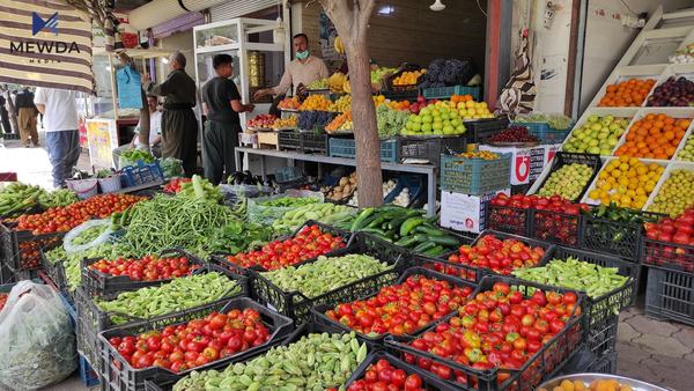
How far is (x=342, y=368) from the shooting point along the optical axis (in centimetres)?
204

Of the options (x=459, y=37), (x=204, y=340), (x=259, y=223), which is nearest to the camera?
(x=204, y=340)

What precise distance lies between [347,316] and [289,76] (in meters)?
6.87

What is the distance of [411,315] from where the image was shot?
241 centimetres

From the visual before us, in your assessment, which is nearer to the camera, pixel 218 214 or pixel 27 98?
pixel 218 214

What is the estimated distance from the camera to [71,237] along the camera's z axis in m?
4.24

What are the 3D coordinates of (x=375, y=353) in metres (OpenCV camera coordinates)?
(0.11, 0.64, 2.05)

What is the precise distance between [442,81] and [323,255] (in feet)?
12.2

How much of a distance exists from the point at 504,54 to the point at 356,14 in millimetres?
3686

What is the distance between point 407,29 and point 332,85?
3891 millimetres

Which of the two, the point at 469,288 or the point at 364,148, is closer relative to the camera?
the point at 469,288

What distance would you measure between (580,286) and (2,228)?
15.4 ft

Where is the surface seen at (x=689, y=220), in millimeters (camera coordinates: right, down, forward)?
(2496, 181, 3693)

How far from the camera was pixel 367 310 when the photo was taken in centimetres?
247

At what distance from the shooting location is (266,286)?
280 centimetres

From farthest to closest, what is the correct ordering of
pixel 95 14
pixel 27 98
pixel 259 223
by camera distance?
pixel 27 98, pixel 95 14, pixel 259 223

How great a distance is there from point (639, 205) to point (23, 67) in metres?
5.93

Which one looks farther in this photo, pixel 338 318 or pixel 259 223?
pixel 259 223

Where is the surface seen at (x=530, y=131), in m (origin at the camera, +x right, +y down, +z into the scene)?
(2.14, -0.75, 5.91)

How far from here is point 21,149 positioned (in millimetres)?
16953

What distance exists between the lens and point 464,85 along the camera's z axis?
6.35 m

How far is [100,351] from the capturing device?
2410mm

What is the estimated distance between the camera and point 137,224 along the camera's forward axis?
397 cm
